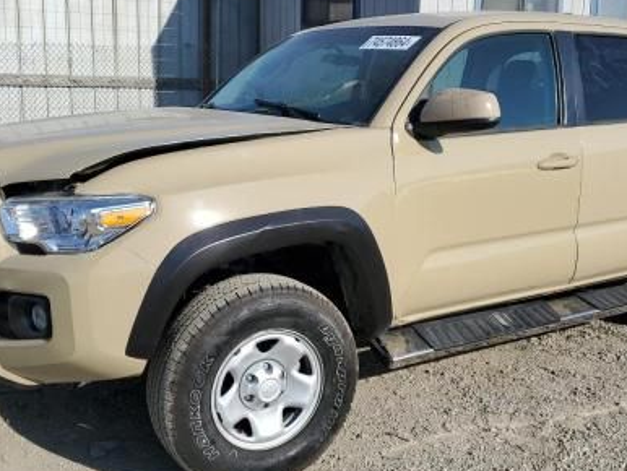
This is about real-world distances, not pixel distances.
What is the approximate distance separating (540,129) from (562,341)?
62.6 inches

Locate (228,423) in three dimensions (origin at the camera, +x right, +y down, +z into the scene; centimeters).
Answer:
(-32, 71, 329)

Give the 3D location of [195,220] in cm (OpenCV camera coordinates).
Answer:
(-42, -5, 309)

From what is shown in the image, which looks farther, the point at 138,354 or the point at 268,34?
the point at 268,34

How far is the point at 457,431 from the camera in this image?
388 cm

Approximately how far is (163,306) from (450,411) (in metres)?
1.66

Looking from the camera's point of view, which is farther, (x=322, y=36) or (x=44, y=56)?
(x=44, y=56)

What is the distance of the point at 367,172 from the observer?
3.48m

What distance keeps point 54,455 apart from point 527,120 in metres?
2.59

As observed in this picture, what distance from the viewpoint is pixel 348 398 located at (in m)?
3.50

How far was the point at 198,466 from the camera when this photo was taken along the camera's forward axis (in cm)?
323

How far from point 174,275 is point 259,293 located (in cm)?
34

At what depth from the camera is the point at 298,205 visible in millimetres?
3300

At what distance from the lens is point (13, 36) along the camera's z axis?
461 inches

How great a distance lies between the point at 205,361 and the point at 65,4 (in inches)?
391

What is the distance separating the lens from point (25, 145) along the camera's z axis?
3.30 meters

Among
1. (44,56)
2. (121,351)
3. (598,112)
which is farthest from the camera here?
(44,56)

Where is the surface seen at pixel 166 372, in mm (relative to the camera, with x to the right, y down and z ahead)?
(-523, 490, 3119)

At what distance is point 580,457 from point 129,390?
7.07 feet

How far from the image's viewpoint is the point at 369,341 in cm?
371

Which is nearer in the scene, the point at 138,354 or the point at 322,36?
the point at 138,354

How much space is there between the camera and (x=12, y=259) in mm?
3044

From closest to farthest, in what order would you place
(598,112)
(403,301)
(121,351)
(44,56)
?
(121,351) < (403,301) < (598,112) < (44,56)
